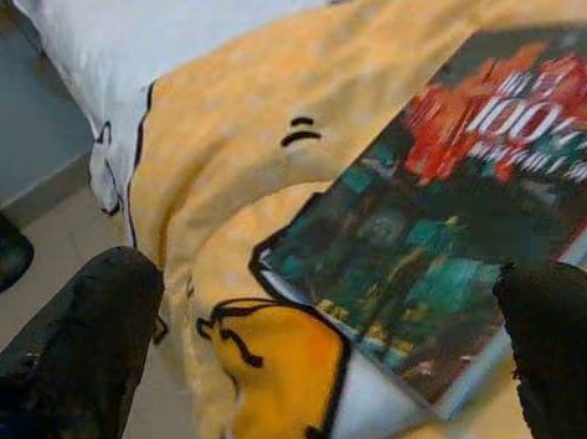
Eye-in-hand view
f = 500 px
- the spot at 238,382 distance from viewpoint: 0.279 m
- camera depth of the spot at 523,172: 0.226 m
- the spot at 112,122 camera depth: 0.522 m
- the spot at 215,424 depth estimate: 0.314 m
